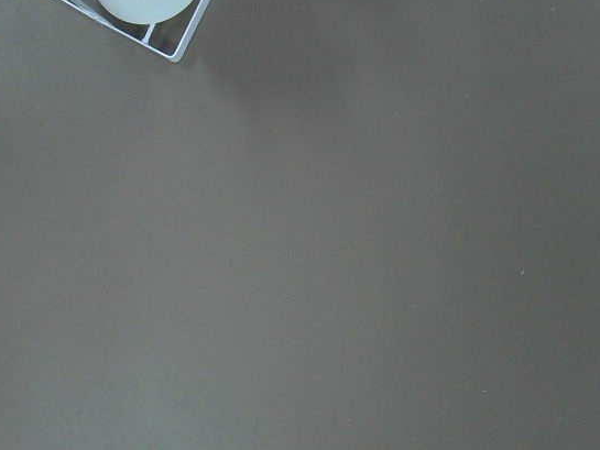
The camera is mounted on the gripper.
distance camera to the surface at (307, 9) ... 0.396 metres.
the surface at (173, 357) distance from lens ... 0.422 metres.
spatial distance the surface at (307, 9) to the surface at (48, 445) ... 0.417 metres.
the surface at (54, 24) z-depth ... 0.402 metres.
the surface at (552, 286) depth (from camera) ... 0.407 metres.
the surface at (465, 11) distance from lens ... 0.392 metres.
